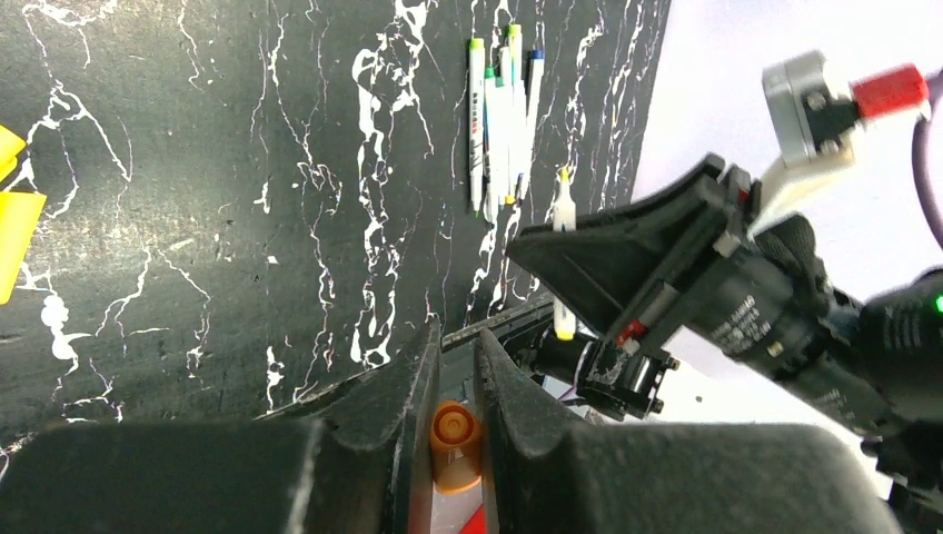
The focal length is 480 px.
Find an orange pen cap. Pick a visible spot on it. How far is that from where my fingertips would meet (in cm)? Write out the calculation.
Where the fingertips would meet: at (456, 332), depth: about 14.9 cm
Orange pen cap: at (455, 444), depth: about 10.4 cm
Ahead = object depth - fingertip depth = 10.4 - 14.9 = -4.5 cm
Right of the fingertips: about 0.0 cm
Down from the fingertips: about 1.8 cm
Distance = sqrt(ahead^2 + right^2 + down^2) = sqrt((-4.5)^2 + 0.0^2 + 1.8^2) = 4.8 cm
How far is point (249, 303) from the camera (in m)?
0.261
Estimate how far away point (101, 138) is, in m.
0.189
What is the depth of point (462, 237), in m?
0.402
